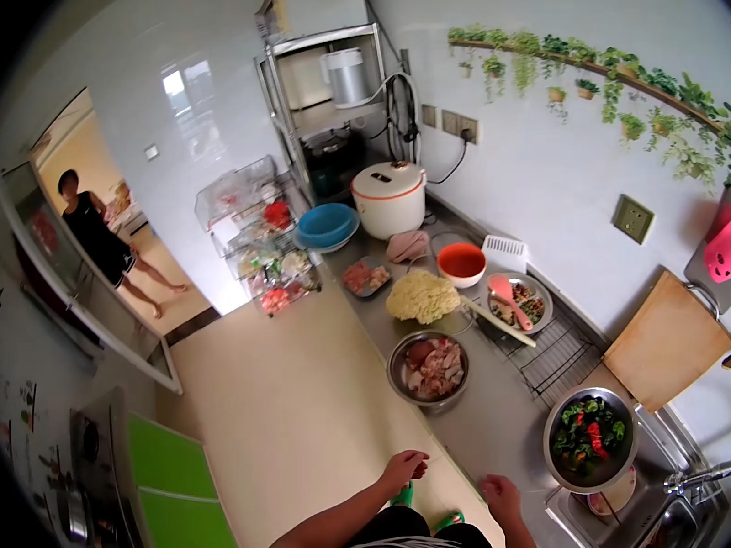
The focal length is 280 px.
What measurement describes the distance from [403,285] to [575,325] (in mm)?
531

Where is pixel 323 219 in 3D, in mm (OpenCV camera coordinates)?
(-162, -209, 1068)

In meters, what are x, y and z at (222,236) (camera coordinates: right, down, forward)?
(-0.770, -0.202, 1.366)

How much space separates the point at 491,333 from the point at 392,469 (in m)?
0.461

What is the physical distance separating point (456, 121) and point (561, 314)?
2.247 ft

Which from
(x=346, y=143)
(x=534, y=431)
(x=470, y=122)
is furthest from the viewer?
(x=346, y=143)

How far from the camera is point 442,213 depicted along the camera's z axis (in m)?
1.096

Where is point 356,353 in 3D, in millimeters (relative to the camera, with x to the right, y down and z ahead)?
(-60, 471, 1638)

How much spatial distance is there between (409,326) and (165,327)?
1958 millimetres

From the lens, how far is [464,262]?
0.808m

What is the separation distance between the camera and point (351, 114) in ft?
3.408

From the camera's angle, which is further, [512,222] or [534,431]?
[512,222]

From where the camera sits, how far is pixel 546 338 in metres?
0.662

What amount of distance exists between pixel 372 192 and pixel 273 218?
75.5cm

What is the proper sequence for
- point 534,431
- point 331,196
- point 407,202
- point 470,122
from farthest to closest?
point 331,196 > point 407,202 > point 470,122 > point 534,431

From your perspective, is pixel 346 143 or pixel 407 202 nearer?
pixel 407 202

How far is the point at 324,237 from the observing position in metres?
1.028

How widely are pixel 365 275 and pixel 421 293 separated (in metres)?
0.258

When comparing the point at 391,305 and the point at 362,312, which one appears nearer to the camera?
the point at 391,305

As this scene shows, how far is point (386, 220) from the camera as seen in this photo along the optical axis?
0.929m

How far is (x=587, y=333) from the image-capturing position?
0.610 meters

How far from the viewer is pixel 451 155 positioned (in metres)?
0.880

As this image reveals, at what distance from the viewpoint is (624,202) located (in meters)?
0.389
